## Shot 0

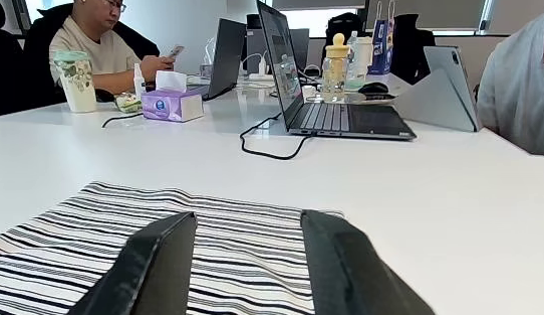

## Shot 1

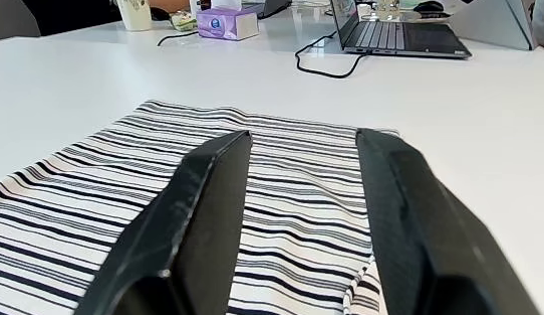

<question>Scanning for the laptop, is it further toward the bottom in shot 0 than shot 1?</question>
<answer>Yes</answer>
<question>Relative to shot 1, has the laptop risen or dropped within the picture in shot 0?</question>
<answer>Dropped</answer>
